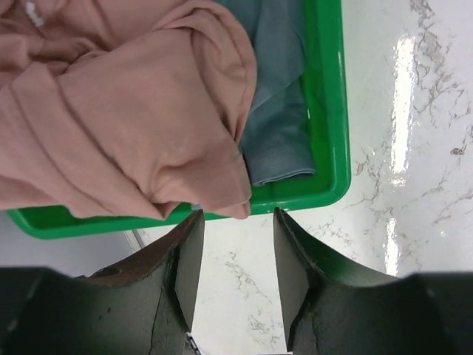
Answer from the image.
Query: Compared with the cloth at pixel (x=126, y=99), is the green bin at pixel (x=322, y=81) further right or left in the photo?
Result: Right
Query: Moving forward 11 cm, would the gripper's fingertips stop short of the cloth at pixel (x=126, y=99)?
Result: No
